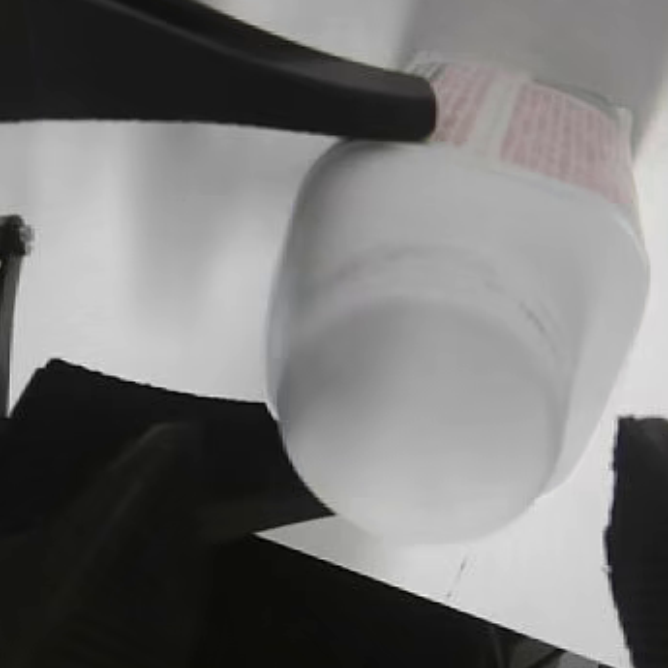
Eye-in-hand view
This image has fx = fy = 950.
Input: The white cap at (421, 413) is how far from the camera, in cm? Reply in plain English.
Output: The distance between the lens and the white cap at (421, 413) is 12.1 cm.
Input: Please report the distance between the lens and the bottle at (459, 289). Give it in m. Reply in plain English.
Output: The bottle at (459, 289) is at a depth of 0.122 m.
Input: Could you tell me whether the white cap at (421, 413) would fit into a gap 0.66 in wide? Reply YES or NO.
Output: NO
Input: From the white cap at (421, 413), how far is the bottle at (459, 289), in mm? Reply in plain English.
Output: The Euclidean distance from the white cap at (421, 413) to the bottle at (459, 289) measures 17 mm.
